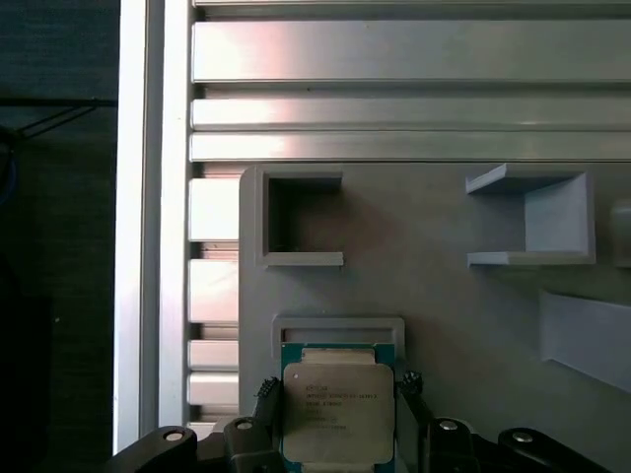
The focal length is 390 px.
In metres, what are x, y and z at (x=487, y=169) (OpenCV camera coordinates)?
(0.082, -0.034, 0.184)

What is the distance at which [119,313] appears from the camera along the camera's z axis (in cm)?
19.3

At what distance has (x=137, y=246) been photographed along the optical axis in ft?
0.63

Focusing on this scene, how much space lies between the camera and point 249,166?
19.4 centimetres

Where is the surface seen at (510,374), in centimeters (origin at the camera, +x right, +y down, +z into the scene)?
(9.1, 6.2, 18.1)

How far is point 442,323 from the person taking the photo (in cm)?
18.2

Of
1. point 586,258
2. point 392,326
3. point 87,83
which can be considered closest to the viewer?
point 586,258

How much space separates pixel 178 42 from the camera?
0.20 meters

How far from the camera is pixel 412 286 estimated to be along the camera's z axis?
18.3 cm

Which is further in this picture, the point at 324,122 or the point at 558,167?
the point at 324,122

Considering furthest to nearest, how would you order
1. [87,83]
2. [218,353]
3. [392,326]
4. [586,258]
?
[87,83] > [218,353] > [392,326] > [586,258]

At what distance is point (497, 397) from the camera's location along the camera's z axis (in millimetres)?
181

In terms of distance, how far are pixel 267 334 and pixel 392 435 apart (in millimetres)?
69

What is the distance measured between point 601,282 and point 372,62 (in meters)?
0.15

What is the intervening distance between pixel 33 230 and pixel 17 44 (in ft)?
1.73

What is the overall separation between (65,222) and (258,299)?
109.1cm

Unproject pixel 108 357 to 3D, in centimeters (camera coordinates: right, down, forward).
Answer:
(-54.7, 30.7, 103.2)

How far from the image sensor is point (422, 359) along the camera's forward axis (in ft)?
0.60

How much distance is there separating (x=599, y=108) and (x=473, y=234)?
3.57 inches

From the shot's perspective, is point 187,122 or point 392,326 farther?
point 187,122

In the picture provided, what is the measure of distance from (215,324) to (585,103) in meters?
0.21

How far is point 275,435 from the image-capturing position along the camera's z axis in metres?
0.13
